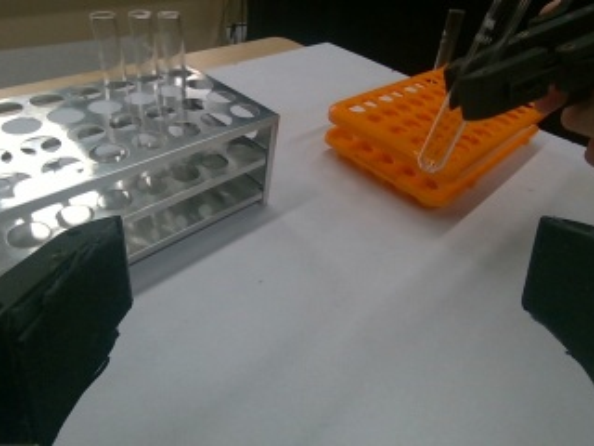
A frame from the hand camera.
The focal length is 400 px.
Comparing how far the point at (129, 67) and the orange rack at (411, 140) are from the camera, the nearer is the point at (129, 67).
